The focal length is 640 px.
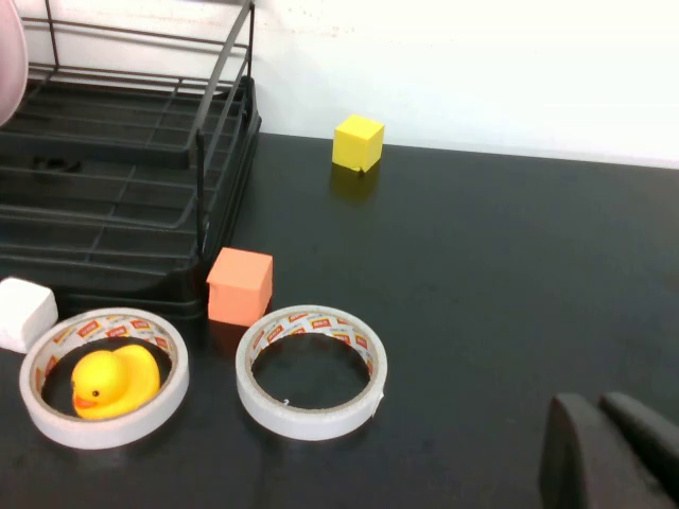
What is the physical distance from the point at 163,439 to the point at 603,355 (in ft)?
0.98

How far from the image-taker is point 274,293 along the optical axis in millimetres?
468

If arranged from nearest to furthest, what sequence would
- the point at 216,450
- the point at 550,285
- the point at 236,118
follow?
the point at 216,450 → the point at 550,285 → the point at 236,118

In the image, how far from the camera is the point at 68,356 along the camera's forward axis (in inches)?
16.00

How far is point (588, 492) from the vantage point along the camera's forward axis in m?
0.09

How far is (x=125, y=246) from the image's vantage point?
0.47m

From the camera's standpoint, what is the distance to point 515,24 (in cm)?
59.9

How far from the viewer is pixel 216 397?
15.48 inches

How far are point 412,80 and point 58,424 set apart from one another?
452 millimetres

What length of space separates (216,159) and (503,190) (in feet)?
0.86

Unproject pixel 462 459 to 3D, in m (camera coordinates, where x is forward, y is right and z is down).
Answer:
(0.378, 0.073, 0.112)

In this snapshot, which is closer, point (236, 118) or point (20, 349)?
point (20, 349)

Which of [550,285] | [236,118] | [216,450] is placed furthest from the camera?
[236,118]

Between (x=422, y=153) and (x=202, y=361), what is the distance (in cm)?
32.8

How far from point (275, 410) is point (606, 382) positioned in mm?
225

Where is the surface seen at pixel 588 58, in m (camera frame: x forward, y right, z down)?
(0.618, 0.239, -0.200)

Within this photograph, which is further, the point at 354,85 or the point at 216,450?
the point at 354,85

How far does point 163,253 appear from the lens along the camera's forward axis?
0.47 m

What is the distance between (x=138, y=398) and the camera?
366mm

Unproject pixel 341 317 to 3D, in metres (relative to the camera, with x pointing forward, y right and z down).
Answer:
(0.433, 0.003, 0.033)

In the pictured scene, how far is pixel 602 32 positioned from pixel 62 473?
0.57 meters

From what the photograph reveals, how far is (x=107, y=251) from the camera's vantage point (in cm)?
43.6

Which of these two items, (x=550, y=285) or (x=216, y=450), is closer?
(x=216, y=450)
